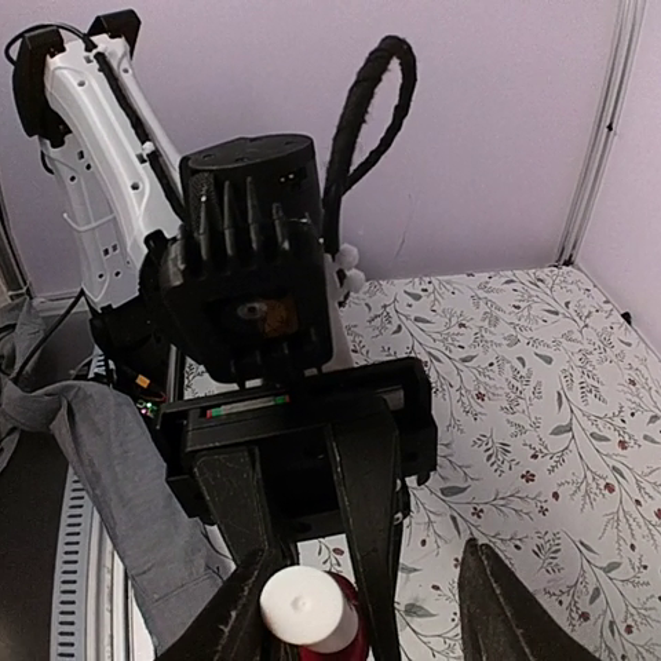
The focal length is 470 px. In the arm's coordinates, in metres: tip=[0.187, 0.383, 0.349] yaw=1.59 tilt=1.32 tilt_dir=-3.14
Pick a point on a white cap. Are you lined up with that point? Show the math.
White cap: at (307, 612)
Spot straight below the gripper: (363, 601)
Offset right in the image ≈ -0.012 m
Offset up in the image ≈ -0.015 m
Image right, in the arm's axes = (cos(yaw), sin(yaw)) = (cos(1.59), sin(1.59)) = (-0.019, 1.000)
Image up, in the arm's axes = (-sin(yaw), cos(yaw)) = (-1.000, -0.019)
Move = offset right * image right + offset up * image up = -0.012 * (-0.019, 1.000) + (-0.015) * (-1.000, -0.019) = (0.015, -0.012) m
Target = tip + move = (0.187, 0.383) + (0.015, -0.012) = (0.202, 0.371) m
Distance to move = sqrt(0.015^2 + (-0.012)^2) = 0.019 m
Lined up (within 0.02 m)? 0.019 < 0.02, so yes
